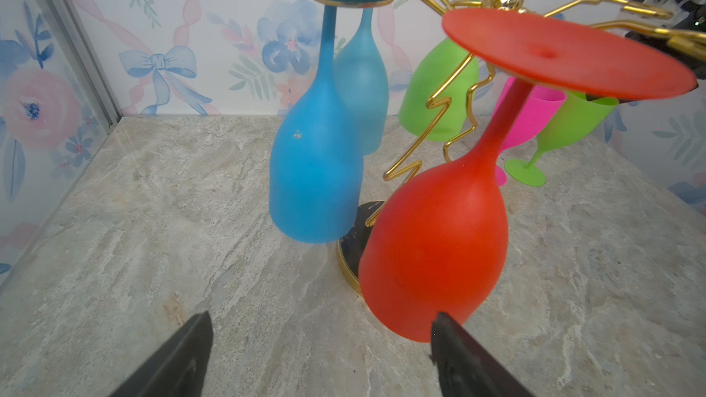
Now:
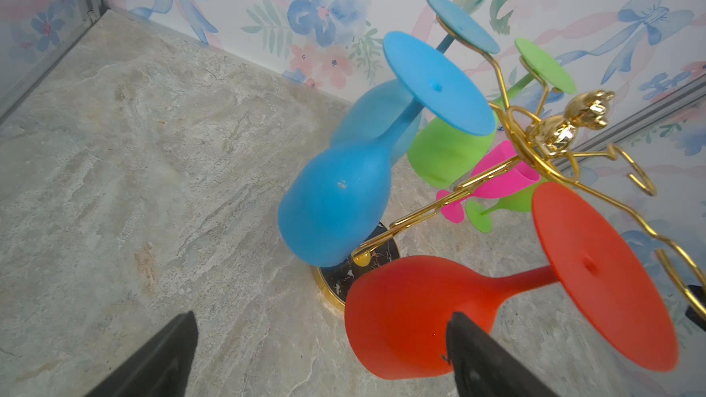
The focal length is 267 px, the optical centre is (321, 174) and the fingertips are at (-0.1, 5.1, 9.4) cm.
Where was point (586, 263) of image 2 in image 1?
[542, 54]
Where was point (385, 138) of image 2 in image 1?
[322, 72]
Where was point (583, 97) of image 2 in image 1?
out of view
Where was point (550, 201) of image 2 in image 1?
[471, 20]
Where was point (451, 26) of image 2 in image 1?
out of view
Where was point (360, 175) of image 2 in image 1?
[313, 120]
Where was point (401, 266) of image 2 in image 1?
[395, 200]
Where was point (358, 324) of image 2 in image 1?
[373, 285]
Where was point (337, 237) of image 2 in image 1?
[320, 195]
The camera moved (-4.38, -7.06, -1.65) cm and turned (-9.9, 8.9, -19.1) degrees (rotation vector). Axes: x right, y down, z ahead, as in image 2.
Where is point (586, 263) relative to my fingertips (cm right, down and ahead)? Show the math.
Same point in image 1: (542, 54)
Lens distortion: small
Corrected for the turn = (542, 54) rotated by (9.9, -8.9, 19.1) degrees = (523, 85)
Parallax in y = 85 - 263 = -178 px
Pixels from centre = 85 - 174 = -89 px
Depth = (focal length · move down - pixels from centre · move ahead) / parallax = (267 · (-7.06) - (-89) · (-1.65)) / (-178) = (-1885.02 - 146.85) / (-178) = -2031.87 / (-178) = 11.4 cm
Right of the camera ≈ 11.4 cm
Down from the camera ≈ 3.6 cm
From the fingertips = (right, down, depth) - fingertips = (11.4, 3.6, 11.4) - (-0.1, 5.1, 9.4) = (11.5, -1.5, 2.0) cm
Would the fingertips close on that exact spot? no
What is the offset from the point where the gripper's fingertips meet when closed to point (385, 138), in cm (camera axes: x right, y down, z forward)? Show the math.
Same point in image 1: (322, 72)
Lens distortion: small
Corrected for the turn = (322, 72) rotated by (9.9, -8.9, 19.1) degrees = (324, 15)
Parallax in y = 15 - 138 = -123 px
Pixels from centre = 15 - 174 = -159 px
Depth = (focal length · move down - pixels from centre · move ahead) / parallax = (267 · (-7.06) - (-159) · (-1.65)) / (-123) = (-1885.02 - 262.35) / (-123) = -2147.37 / (-123) = 17.5 cm
Right of the camera ≈ 4.2 cm
Down from the camera ≈ -2.2 cm
From the fingertips = (right, down, depth) - fingertips = (4.2, -2.2, 17.5) - (-0.1, 5.1, 9.4) = (4.3, -7.3, 8.1) cm
Would the fingertips close on that exact spot? no
